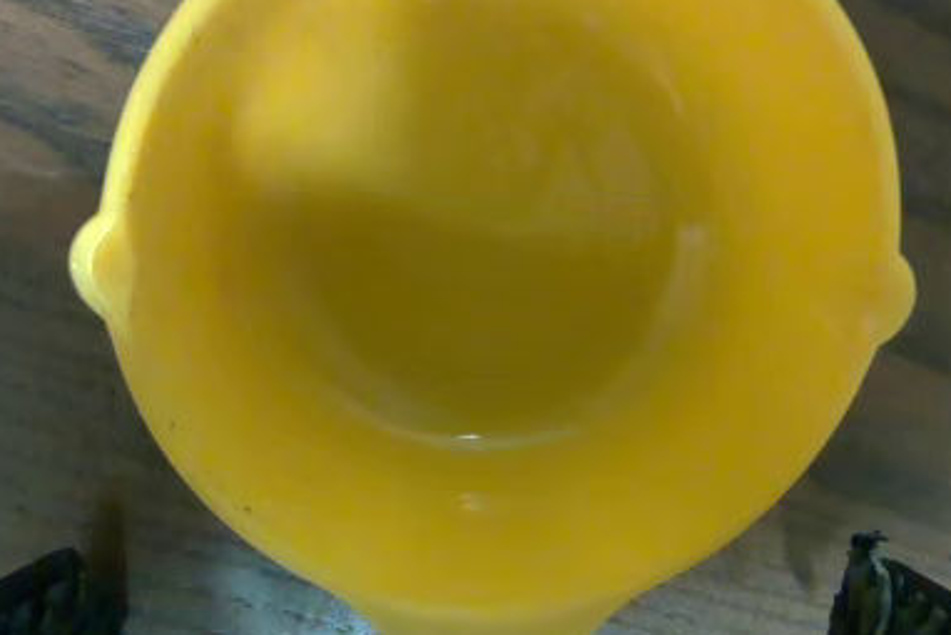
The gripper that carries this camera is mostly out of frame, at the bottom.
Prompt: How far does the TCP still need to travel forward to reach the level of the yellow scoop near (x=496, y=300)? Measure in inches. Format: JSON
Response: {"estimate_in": 0.6}

